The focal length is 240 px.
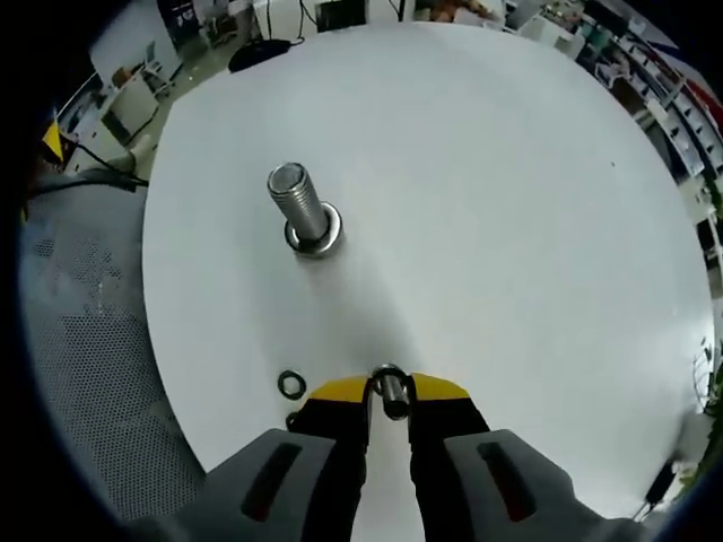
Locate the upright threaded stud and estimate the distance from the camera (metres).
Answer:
[296,197], 0.096 metres

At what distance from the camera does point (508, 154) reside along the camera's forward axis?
18.4 centimetres

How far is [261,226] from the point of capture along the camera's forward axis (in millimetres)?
160

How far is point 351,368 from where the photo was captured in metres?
0.136

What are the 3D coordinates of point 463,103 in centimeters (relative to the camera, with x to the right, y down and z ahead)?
(9.7, -18.6, 20.3)

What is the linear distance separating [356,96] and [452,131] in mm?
107

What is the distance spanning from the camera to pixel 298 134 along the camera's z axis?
18.5 centimetres

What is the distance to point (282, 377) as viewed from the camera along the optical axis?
13.3 cm

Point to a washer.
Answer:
(391, 390)

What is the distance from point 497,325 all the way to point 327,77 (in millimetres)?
317

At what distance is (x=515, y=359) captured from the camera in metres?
0.136

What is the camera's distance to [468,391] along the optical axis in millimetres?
132

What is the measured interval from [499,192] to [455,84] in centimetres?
17.3

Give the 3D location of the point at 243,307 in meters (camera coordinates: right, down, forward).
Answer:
(-0.091, 0.025, 0.144)

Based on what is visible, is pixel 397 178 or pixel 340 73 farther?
pixel 340 73

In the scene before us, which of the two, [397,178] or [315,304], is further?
[397,178]

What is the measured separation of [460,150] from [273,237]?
169 mm

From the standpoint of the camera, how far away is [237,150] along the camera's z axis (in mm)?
182

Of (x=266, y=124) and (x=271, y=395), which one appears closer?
(x=271, y=395)
